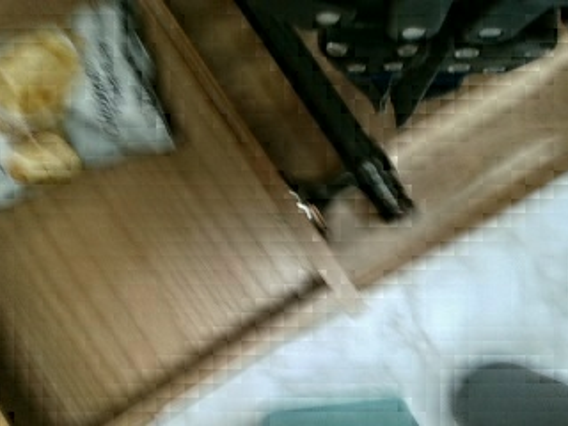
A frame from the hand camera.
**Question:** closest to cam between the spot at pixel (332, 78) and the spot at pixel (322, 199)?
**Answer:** spot at pixel (322, 199)

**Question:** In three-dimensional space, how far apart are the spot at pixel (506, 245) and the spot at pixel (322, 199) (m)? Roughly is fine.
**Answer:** 0.17

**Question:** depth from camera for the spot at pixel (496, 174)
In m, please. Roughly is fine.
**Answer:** 0.40

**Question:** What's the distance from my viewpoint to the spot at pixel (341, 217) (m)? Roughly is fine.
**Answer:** 0.41

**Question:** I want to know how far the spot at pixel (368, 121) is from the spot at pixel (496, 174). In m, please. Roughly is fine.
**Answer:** 0.10

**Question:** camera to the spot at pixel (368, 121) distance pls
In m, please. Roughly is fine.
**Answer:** 0.41

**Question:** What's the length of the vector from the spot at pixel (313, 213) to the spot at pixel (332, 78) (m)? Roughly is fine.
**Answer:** 0.14

